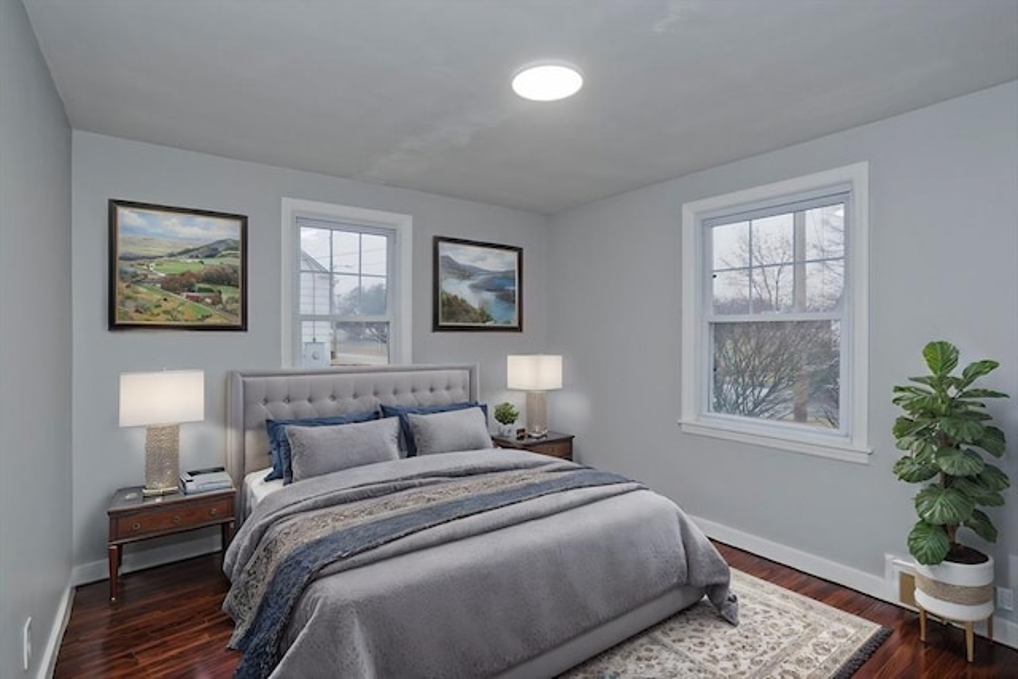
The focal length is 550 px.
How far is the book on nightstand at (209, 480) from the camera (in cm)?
320.6
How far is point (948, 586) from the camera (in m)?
2.455
